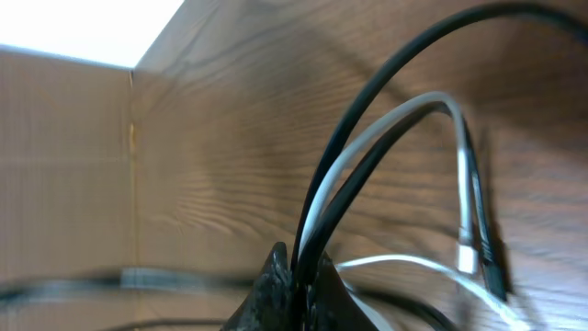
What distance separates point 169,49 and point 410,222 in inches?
19.09

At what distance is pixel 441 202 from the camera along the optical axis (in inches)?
6.70

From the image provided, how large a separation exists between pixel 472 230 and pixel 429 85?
0.085 meters

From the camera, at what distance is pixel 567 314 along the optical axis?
130 millimetres

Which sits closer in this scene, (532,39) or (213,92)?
(532,39)

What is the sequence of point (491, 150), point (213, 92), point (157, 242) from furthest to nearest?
point (157, 242), point (213, 92), point (491, 150)

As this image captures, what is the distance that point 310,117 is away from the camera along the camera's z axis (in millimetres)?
250

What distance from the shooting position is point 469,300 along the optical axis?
6.28 inches

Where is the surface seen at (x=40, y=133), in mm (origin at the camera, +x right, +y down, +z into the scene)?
(-507, -61, 597)

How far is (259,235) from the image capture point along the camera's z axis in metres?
0.307

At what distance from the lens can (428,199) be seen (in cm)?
17.6

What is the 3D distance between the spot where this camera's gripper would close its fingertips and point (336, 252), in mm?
143

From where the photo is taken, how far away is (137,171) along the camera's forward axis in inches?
25.99

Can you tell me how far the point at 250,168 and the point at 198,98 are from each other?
0.526 feet

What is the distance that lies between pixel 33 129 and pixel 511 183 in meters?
0.771

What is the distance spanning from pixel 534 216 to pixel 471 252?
0.114 ft

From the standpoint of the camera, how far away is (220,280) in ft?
1.230

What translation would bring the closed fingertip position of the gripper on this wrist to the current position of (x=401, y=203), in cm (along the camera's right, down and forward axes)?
(7.0, -1.0, 9.4)

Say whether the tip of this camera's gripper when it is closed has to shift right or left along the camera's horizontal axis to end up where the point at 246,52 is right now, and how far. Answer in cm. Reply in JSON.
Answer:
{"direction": "left", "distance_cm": 4.8}

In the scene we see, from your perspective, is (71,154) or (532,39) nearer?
(532,39)

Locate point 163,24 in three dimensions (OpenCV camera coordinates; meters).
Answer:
(-0.227, -0.247, 0.524)

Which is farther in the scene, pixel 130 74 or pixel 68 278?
pixel 130 74

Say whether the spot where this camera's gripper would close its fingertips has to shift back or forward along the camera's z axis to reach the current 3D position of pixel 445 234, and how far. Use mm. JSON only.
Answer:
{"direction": "forward", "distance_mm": 74}

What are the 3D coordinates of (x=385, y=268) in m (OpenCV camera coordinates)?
(0.063, 0.069, 0.198)

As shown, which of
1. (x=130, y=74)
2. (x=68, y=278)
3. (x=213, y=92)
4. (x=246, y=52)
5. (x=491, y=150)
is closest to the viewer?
(x=491, y=150)

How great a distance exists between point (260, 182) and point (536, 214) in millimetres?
221

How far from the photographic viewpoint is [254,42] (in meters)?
0.313
